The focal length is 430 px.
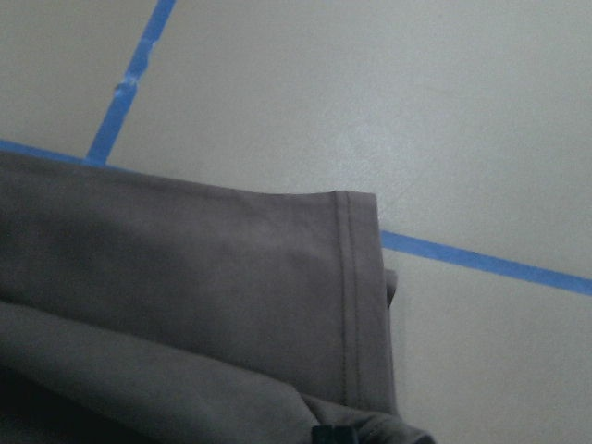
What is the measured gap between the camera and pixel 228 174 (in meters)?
0.226

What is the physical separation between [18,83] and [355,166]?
187 mm

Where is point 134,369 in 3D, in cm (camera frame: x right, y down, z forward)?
(-6.0, 5.5, 15.8)

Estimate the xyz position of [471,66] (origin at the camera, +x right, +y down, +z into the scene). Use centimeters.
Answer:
(12.7, -11.3, 31.2)

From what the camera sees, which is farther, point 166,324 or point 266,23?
point 266,23

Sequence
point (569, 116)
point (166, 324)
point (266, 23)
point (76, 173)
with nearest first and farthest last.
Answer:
point (166, 324) → point (76, 173) → point (266, 23) → point (569, 116)

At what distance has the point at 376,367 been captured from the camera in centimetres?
19.2

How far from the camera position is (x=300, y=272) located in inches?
8.11

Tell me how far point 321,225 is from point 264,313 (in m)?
0.055

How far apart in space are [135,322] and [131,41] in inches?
6.68

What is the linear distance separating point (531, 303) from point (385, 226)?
0.290 feet

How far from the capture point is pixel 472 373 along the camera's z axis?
204 mm

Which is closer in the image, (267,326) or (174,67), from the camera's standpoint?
(267,326)

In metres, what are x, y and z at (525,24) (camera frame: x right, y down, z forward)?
(0.190, -0.163, 0.353)

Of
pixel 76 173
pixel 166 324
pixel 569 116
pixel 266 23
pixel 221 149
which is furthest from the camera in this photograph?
pixel 569 116

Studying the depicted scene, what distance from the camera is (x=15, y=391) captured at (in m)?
0.159

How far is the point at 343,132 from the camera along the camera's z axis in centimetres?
25.6

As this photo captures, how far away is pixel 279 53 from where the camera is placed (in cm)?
27.6

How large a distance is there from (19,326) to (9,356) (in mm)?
11

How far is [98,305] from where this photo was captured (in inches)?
7.13

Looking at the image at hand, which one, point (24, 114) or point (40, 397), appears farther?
point (24, 114)

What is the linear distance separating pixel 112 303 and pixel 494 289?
0.622 ft

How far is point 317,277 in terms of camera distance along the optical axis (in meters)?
0.206
